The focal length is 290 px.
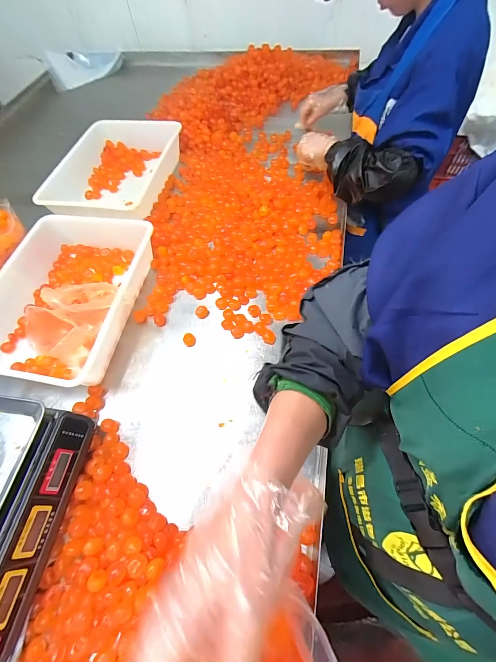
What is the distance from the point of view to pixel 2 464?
411mm

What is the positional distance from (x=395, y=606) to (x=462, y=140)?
5.298ft

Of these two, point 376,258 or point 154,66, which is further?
point 154,66

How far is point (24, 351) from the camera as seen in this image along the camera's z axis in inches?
26.35

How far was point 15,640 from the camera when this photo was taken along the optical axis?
389mm

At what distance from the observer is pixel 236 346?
0.630 metres

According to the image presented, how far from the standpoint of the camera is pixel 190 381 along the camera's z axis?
0.592 m

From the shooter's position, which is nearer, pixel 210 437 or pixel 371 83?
pixel 210 437

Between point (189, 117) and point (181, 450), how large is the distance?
1027 millimetres

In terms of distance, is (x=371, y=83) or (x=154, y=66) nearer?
(x=371, y=83)

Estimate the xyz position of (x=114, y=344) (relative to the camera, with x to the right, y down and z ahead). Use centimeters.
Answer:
(-28.5, 2.9, 61.2)

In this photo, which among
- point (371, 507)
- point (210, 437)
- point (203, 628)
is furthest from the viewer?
point (210, 437)

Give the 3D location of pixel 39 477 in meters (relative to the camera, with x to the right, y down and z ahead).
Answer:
(-0.318, 0.223, 0.437)

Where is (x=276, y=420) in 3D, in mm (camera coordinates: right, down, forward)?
(27, 83, 265)

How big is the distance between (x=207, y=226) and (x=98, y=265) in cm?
30.3

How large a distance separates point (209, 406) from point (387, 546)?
0.352 meters

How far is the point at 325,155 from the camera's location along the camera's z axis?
2.355ft

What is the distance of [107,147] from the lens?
948 mm

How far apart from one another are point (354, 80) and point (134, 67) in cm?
104.0

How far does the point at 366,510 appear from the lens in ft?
1.190

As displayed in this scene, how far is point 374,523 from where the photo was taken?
34.4 centimetres

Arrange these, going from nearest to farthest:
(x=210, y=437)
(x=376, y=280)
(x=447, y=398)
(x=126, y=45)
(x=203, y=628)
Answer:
(x=203, y=628), (x=447, y=398), (x=376, y=280), (x=210, y=437), (x=126, y=45)

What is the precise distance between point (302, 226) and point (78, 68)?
1.362 meters
